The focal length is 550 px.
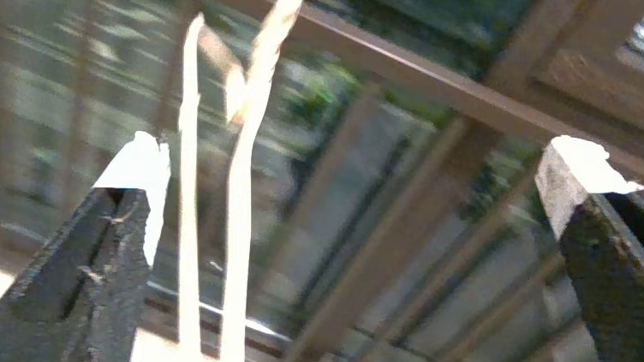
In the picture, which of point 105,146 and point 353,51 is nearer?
point 353,51

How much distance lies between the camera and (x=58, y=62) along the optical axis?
2.683 feet

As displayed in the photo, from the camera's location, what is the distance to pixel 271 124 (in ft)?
2.700

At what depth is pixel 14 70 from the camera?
0.845 m

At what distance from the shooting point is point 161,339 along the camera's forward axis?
1171mm

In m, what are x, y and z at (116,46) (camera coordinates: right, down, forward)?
(-0.295, -0.193, 0.782)

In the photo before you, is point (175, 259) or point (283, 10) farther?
point (175, 259)

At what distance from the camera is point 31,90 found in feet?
2.847

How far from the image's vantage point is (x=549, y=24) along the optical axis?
25.56 inches

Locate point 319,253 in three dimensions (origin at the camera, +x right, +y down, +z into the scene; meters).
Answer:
(-0.008, 0.131, 1.007)

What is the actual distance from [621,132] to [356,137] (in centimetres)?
34.5

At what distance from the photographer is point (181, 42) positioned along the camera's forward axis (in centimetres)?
75.2

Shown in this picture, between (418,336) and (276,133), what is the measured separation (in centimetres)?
51.4

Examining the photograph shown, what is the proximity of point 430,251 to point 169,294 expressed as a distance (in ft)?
1.874

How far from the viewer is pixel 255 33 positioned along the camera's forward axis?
2.422 ft

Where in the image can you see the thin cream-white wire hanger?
[236,221]

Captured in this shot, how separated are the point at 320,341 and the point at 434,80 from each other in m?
0.661
